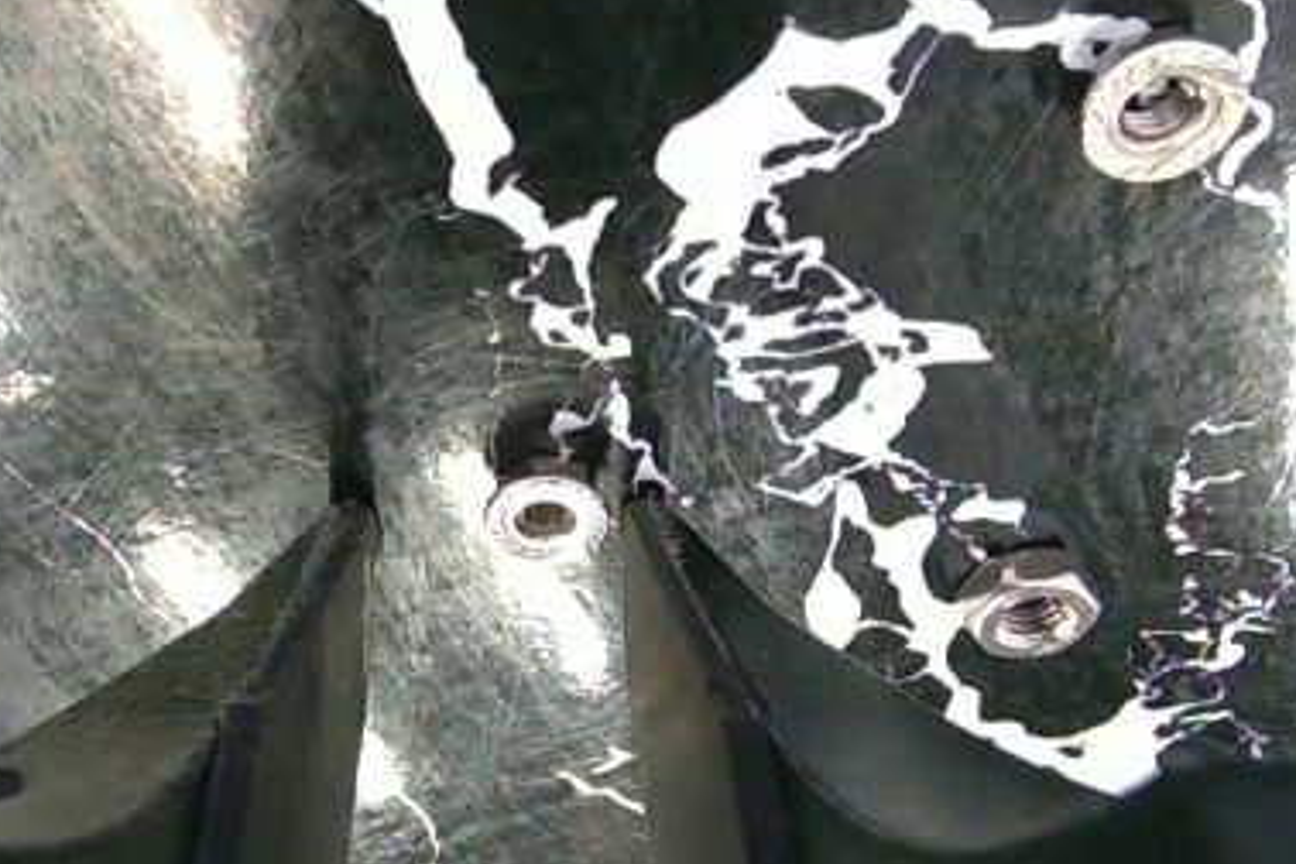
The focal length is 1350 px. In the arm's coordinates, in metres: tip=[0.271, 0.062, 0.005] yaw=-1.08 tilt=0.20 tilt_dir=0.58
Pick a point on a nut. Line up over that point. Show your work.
Nut: pixel (546, 509)
Where the gripper would land: (491, 532)
Offset right in the picture ≈ 0.006 m
Offset up in the picture ≈ 0.005 m
Picture right, in the arm's axes = (cos(yaw), sin(yaw)) = (cos(-1.08), sin(-1.08)) = (0.471, -0.882)
Picture up, in the arm's axes = (-sin(yaw), cos(yaw)) = (0.882, 0.471)
Move = offset right × picture right + offset up × picture up = 0.006 × (0.471, -0.882) + 0.005 × (0.882, 0.471) = (0.007, -0.003) m
Goal = tip + move = (0.271, 0.062) + (0.007, -0.003) = (0.278, 0.059) m
Length of the move = √(0.007² + (-0.003)²) = 0.008 m
Lined up to begin with (within 0.02 m)? 0.008 < 0.02, so yes
